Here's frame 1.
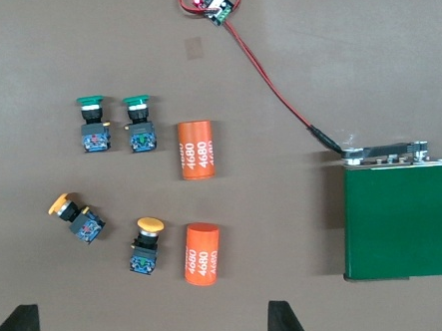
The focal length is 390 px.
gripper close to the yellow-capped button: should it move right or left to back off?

Right.

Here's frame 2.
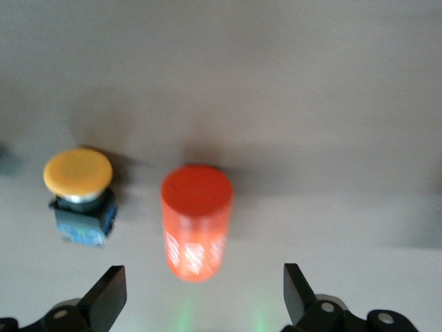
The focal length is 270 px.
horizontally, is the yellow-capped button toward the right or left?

Left.

